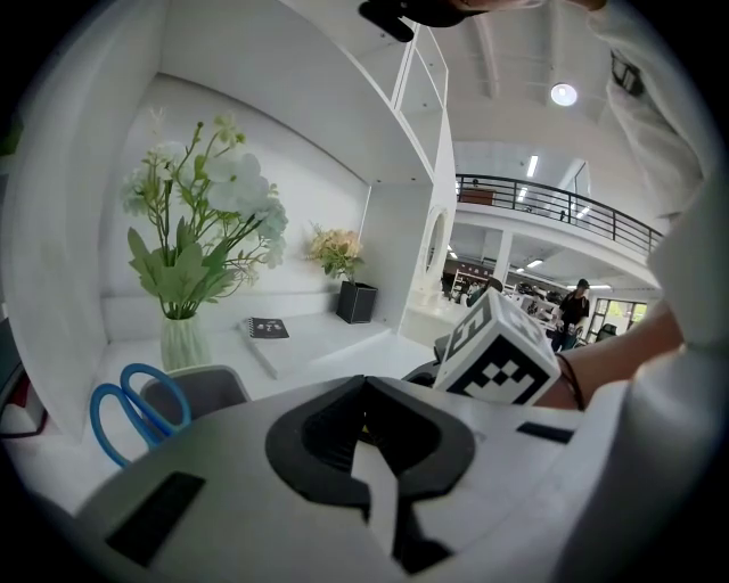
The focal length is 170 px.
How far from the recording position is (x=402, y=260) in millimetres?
543

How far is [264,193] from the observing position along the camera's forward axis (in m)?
0.115

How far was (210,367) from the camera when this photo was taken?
122 mm

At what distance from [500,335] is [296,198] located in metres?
0.492

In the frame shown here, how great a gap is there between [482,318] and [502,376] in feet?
0.140

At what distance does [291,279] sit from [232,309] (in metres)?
0.173

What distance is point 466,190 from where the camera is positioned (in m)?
3.484

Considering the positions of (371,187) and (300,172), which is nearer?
(300,172)

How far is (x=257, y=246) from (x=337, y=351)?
0.865 feet

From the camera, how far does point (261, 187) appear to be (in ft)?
0.359

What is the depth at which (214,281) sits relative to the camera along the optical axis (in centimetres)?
13.9

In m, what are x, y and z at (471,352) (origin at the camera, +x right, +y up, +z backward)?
(0.065, -0.037, -0.092)

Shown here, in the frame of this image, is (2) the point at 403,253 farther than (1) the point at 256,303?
Yes

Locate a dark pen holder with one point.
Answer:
[206,389]

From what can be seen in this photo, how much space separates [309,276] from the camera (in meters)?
0.510

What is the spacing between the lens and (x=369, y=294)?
54.6 centimetres

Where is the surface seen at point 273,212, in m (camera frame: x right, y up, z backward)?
(-0.079, 0.070, -0.133)

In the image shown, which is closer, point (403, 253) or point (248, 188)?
point (248, 188)
